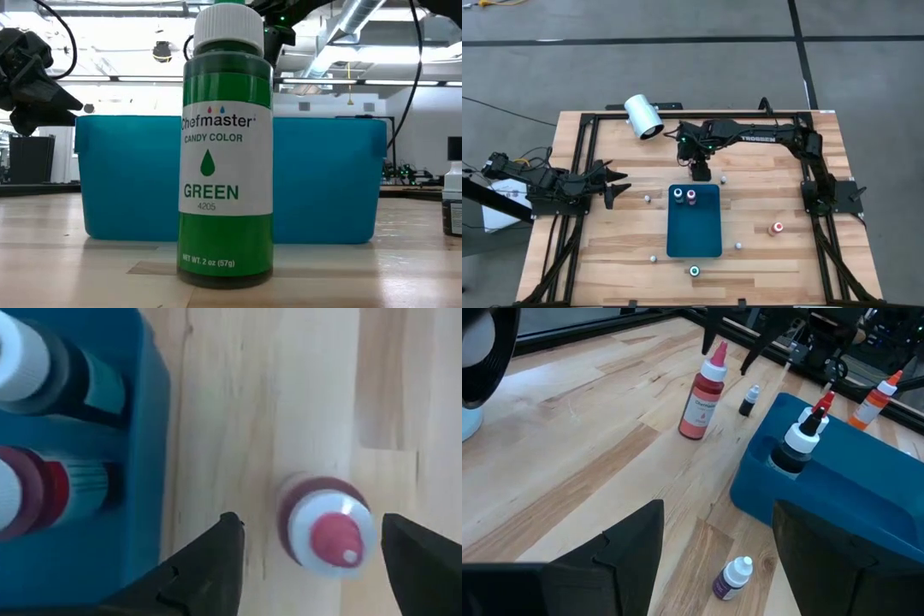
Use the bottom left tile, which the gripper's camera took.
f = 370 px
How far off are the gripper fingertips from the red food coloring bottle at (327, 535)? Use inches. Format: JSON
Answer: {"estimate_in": 0.2}
